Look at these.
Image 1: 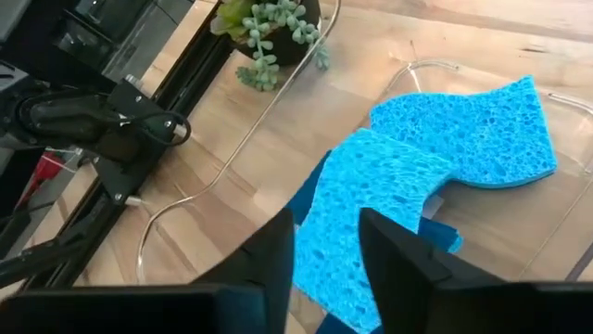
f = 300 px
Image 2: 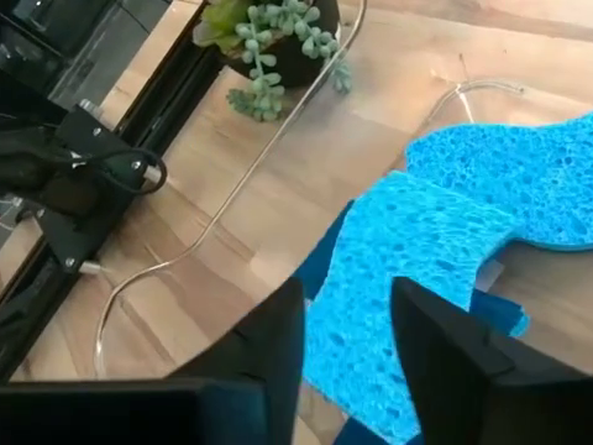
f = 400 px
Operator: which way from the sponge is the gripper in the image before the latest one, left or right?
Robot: Left.
